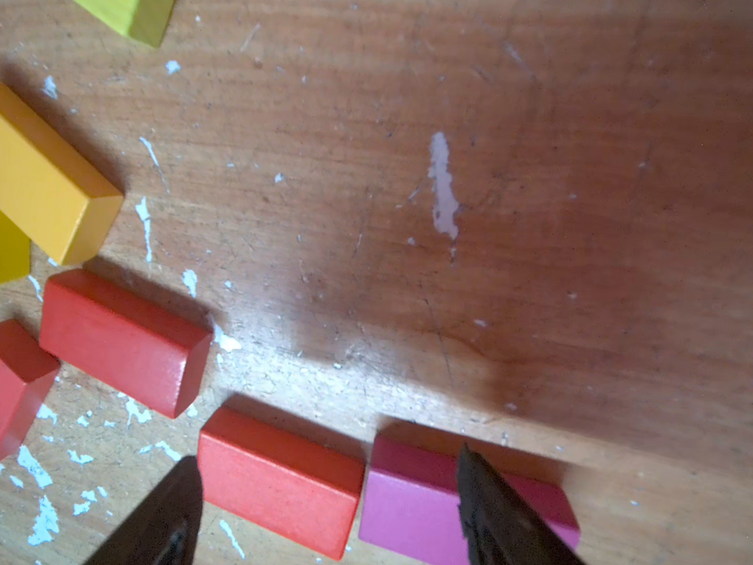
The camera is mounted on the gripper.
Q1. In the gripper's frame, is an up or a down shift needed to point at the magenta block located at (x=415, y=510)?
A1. down

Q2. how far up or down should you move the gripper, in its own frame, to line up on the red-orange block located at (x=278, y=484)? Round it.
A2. down: 3 centimeters

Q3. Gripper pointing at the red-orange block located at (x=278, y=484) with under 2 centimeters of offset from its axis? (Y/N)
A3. N

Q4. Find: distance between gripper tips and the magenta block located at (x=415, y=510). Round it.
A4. 3 centimeters

